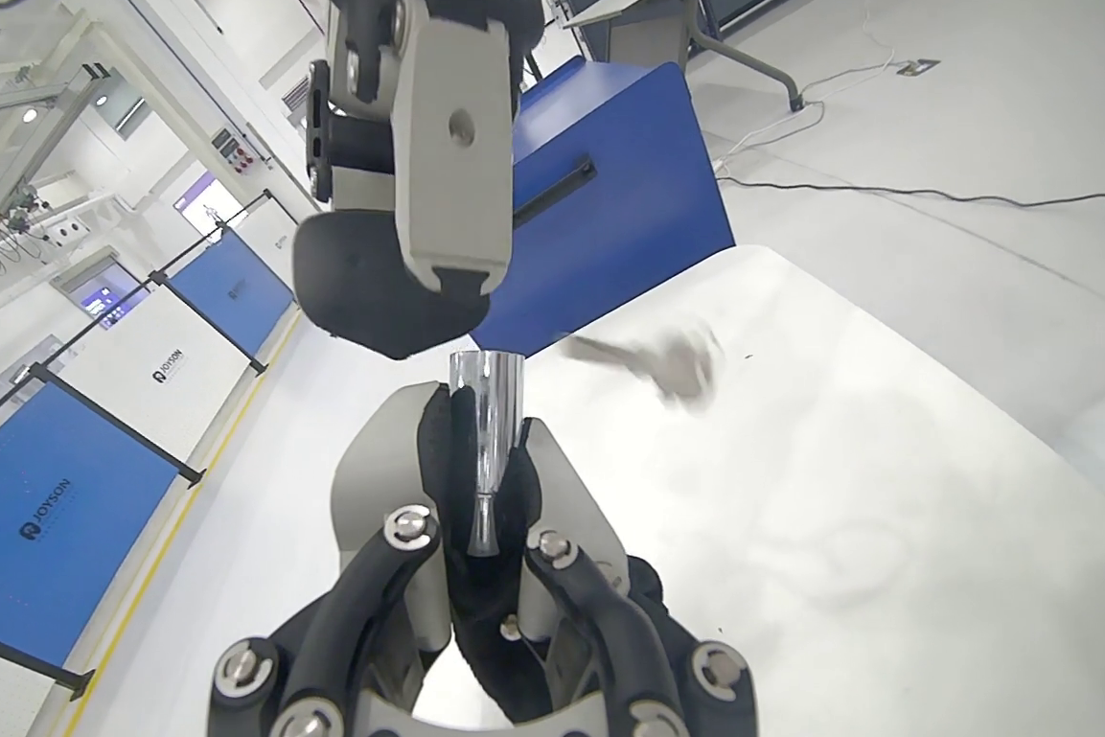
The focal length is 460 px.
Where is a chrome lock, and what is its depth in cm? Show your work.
Position in the image: (487, 394)
Edges: (486, 350), (486, 556)
Apparent size = 556 − 350 = 206 px
Physical size ≈ 5.0 cm
Depth = focal length × physical size / apparent size = 460 × 5.0 / 206 = 11.2 cm
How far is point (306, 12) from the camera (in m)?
5.511
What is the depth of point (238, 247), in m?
4.525
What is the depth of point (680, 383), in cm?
47.1
